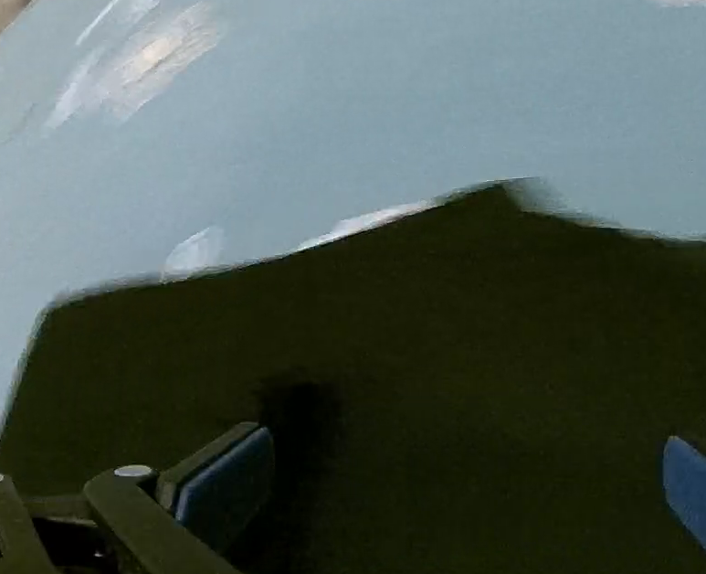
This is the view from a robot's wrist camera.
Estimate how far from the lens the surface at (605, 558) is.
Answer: 22.6 cm
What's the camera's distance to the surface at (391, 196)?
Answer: 40.2 cm
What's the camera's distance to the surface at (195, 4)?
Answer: 73.4 cm
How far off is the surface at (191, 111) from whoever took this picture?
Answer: 58.0 cm
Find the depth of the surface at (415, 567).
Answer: 26.0 cm
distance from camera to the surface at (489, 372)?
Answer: 29.2 cm
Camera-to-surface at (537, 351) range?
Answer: 28.7 cm
